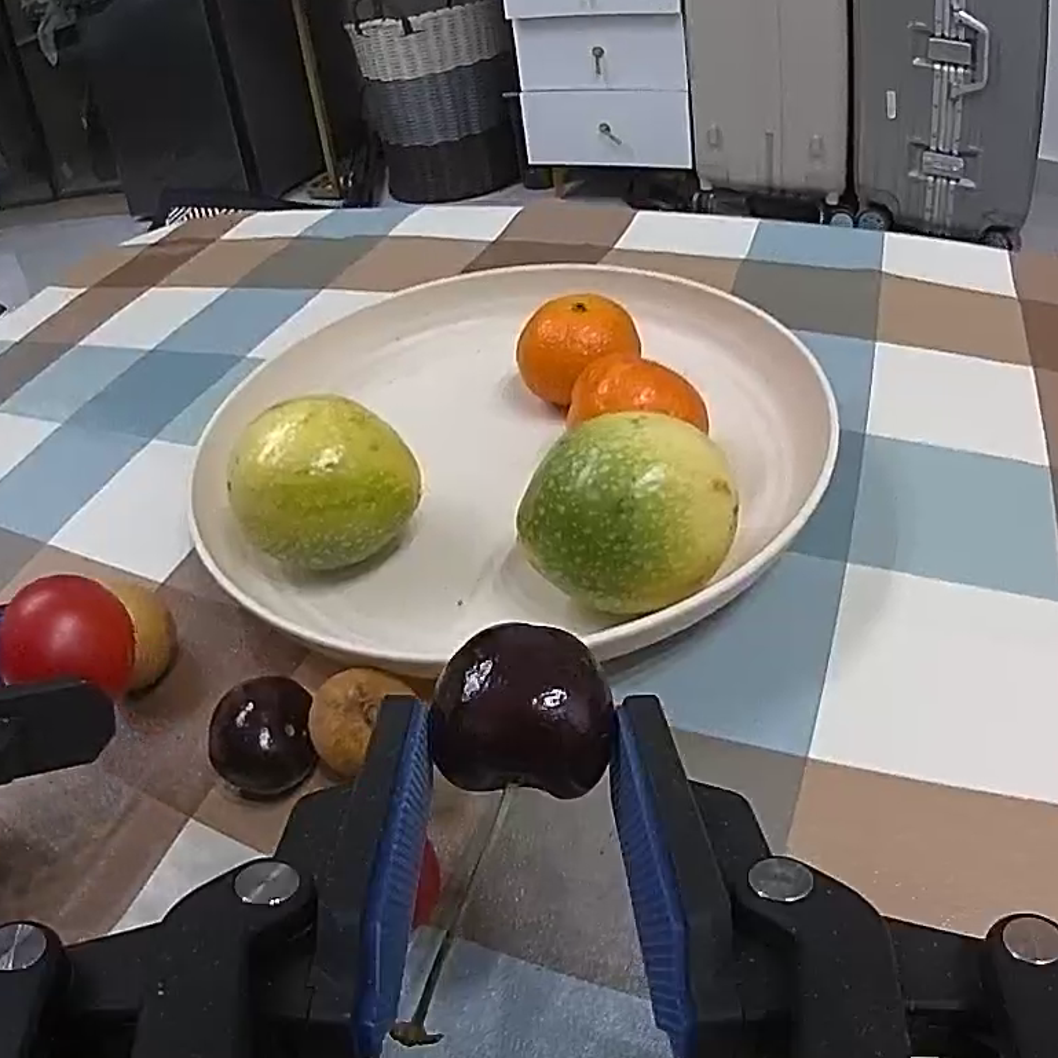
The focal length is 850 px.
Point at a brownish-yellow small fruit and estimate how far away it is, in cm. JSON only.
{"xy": [343, 710], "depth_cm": 17.6}
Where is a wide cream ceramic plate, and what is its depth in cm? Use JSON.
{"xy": [427, 357], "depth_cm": 31.8}
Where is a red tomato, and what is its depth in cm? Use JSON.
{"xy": [61, 630], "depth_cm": 15.4}
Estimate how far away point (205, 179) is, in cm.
193.7
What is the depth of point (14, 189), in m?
2.38
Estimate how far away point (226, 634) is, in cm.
23.1
